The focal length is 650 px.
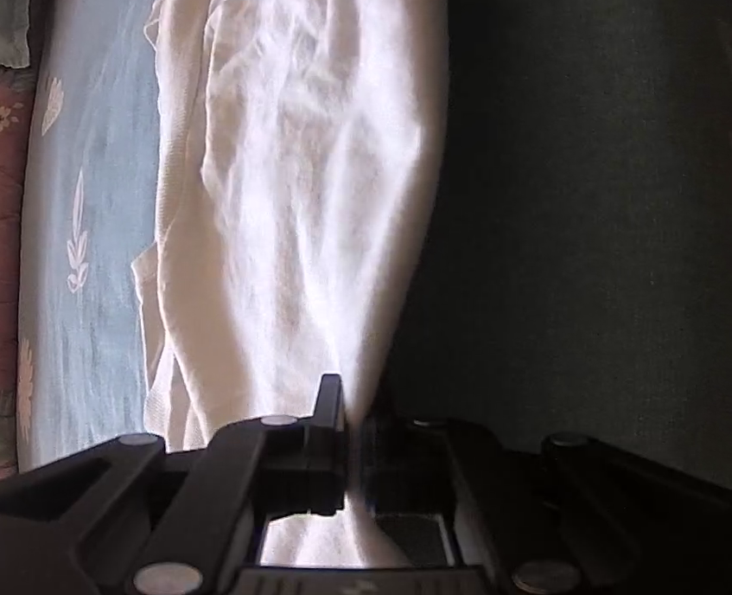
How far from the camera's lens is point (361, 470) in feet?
0.363

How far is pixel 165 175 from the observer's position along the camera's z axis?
0.296 meters

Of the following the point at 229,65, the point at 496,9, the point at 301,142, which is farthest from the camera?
the point at 229,65

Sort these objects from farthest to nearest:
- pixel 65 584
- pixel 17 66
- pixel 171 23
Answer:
pixel 17 66 > pixel 171 23 > pixel 65 584

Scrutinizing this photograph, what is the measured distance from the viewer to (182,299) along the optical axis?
26.1cm

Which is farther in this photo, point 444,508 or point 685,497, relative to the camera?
point 444,508

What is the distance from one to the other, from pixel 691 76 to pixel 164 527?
140mm

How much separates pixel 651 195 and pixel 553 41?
0.050 meters

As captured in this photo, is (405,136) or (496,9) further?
(496,9)

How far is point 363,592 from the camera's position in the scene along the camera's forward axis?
0.062 m

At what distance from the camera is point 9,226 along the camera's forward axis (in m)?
0.914

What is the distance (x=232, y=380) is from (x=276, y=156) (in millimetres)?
83

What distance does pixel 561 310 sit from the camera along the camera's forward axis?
15.4 centimetres

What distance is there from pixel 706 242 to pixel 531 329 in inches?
1.95

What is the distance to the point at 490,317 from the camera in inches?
6.69

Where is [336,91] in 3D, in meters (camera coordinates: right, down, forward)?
(-0.008, -0.055, 0.168)

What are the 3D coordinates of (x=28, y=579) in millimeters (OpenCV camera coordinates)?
(-36, 32, 59)

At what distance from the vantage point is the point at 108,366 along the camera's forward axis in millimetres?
473

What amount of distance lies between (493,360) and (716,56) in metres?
0.096

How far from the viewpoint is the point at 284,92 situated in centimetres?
20.1

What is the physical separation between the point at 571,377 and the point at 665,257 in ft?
0.121

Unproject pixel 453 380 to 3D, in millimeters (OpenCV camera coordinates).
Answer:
(24, 24, 180)

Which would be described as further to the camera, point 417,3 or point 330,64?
point 330,64
